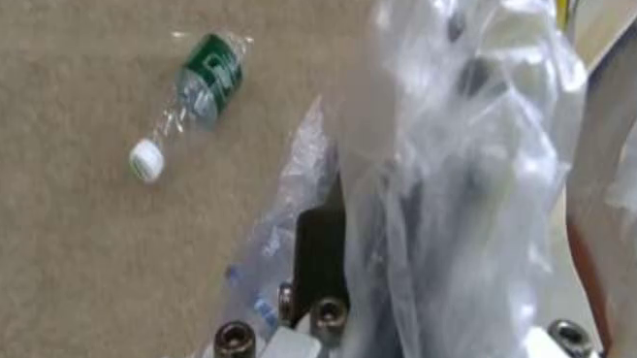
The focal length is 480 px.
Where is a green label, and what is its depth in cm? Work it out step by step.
Position in the image: (212, 59)
Endpoints: (204, 80), (237, 56)
Size in the image = sqrt((237 - 204)**2 + (80 - 56)**2) = 41 px
Physical size ~ 4.5 cm
Distance = focal length * physical size / size in the image = 480 * 4.5 / 41 = 52.7 cm
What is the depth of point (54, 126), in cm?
47.1
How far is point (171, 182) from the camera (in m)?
0.50
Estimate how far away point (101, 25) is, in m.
0.52
